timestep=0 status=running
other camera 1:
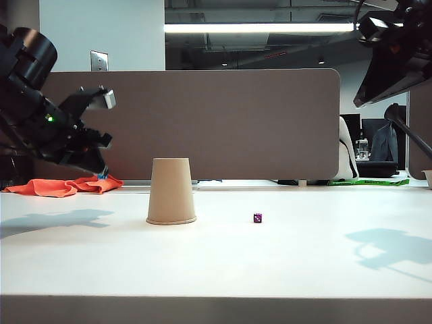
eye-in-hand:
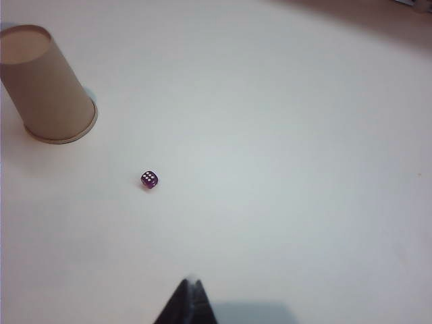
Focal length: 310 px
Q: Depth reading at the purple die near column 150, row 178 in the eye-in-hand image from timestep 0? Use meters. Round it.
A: 0.29m.
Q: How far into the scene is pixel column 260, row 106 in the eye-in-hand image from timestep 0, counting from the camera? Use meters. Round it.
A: 0.36m.
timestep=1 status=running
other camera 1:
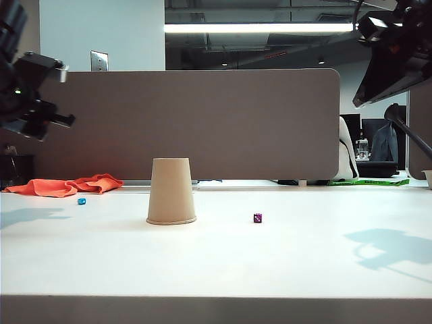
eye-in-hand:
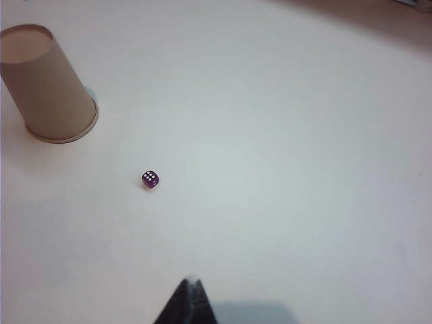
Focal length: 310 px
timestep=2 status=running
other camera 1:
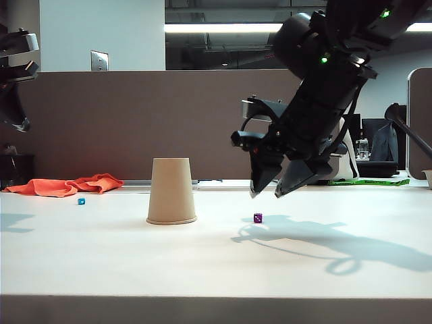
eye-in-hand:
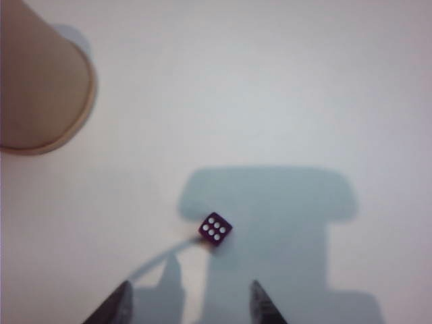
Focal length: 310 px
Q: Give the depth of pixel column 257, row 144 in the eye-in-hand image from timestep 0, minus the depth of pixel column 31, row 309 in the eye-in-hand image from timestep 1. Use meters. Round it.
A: 0.09m.
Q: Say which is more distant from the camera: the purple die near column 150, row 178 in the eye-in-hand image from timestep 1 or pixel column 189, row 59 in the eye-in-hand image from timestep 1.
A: Pixel column 189, row 59 in the eye-in-hand image from timestep 1.
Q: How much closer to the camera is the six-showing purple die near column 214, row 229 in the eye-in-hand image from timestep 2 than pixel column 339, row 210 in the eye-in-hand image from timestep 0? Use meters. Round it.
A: 0.16m.
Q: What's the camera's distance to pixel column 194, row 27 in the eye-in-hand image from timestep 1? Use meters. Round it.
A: 0.43m.
